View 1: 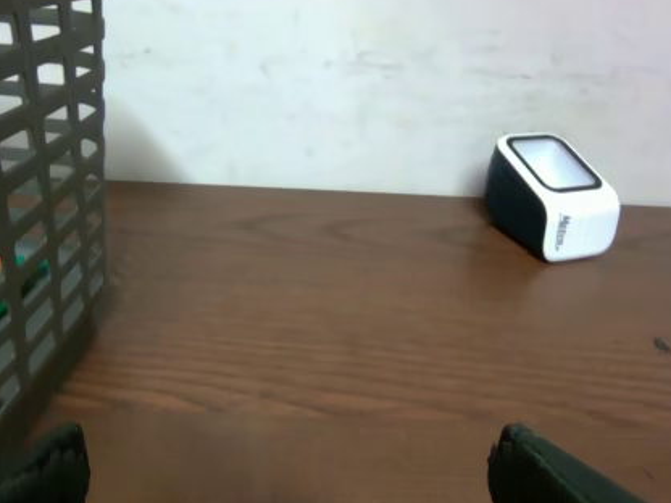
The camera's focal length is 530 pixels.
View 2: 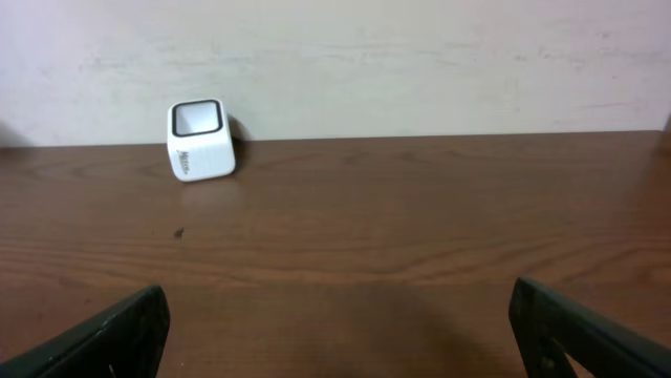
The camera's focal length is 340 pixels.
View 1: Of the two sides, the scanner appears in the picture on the right.
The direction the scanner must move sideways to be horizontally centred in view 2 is right.
